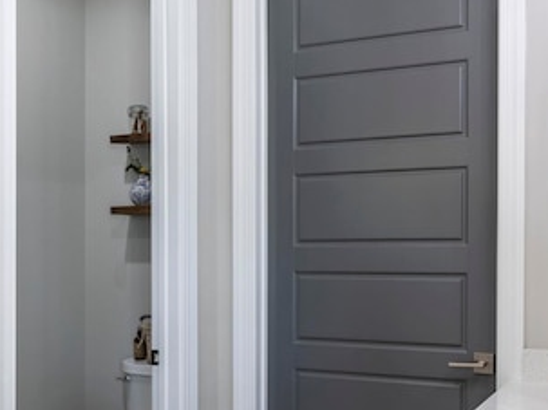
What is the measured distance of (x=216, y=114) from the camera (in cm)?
267

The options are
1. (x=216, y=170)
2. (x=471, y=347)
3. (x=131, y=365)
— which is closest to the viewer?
(x=471, y=347)

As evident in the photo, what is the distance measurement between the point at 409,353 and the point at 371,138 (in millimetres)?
744

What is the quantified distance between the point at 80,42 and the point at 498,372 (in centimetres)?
257

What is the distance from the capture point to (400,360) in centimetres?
235

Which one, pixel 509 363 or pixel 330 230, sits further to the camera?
pixel 330 230

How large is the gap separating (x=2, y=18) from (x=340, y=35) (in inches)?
43.9

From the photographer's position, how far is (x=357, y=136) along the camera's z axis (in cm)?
247

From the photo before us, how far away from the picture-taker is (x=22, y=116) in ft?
10.8

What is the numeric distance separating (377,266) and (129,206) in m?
1.41

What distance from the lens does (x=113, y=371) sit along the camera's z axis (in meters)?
3.48

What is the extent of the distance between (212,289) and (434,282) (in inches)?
32.2

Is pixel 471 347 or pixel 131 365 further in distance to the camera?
pixel 131 365

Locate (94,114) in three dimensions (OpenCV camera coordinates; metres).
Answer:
(-0.86, -0.43, 3.61)

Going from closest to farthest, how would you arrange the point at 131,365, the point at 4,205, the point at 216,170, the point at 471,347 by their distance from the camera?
the point at 4,205
the point at 471,347
the point at 216,170
the point at 131,365

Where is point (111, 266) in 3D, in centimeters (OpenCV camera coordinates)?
(-77, 30, 350)

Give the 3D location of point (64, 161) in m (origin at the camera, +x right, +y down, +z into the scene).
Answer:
(-0.98, -0.20, 3.51)

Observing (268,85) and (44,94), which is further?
(44,94)

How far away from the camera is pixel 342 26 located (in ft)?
8.32

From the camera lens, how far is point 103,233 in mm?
3536

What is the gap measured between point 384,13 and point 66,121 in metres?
1.75

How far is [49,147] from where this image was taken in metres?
3.44

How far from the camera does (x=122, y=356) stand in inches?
136
